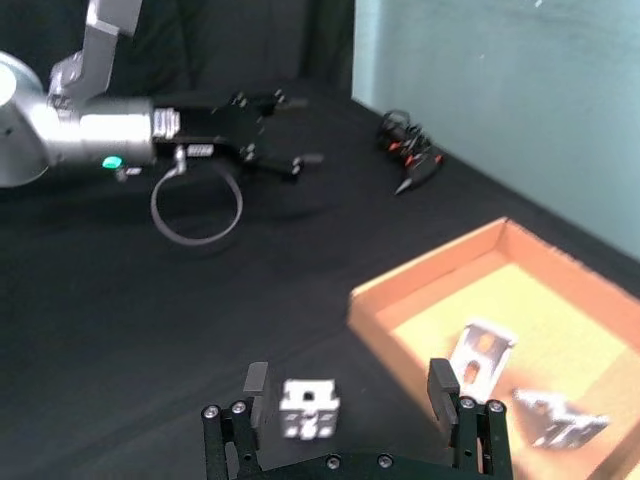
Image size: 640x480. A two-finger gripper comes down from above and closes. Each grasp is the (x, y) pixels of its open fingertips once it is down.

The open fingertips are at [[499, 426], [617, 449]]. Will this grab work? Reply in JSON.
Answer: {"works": true}

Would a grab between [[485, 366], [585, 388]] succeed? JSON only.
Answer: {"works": false, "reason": "misses"}

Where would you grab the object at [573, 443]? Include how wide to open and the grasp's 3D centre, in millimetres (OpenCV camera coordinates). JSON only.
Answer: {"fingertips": [[503, 398], [608, 454]], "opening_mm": 67, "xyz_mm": [160, 126, 267]}

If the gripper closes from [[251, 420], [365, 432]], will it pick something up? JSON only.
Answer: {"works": true}

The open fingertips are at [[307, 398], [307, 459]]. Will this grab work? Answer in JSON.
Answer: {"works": true}

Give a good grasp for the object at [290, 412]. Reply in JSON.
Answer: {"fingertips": [[258, 412], [360, 442]]}

